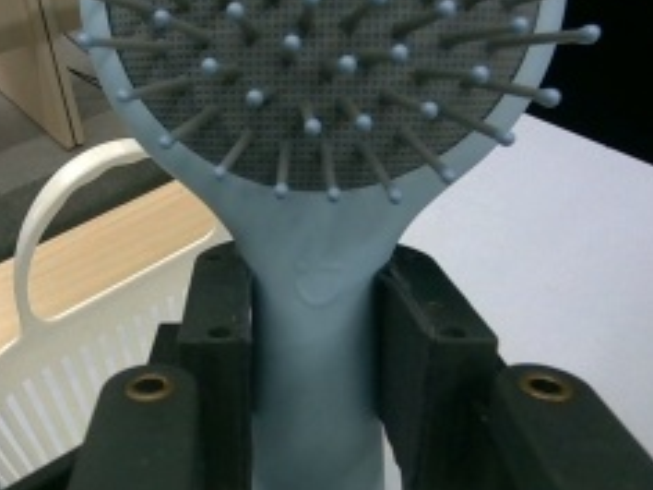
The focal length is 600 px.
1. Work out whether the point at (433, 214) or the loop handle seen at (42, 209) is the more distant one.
the point at (433, 214)
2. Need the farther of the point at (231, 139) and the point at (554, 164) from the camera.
the point at (554, 164)
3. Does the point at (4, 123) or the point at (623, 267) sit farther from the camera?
the point at (4, 123)
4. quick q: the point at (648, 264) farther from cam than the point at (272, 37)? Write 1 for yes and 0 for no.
1
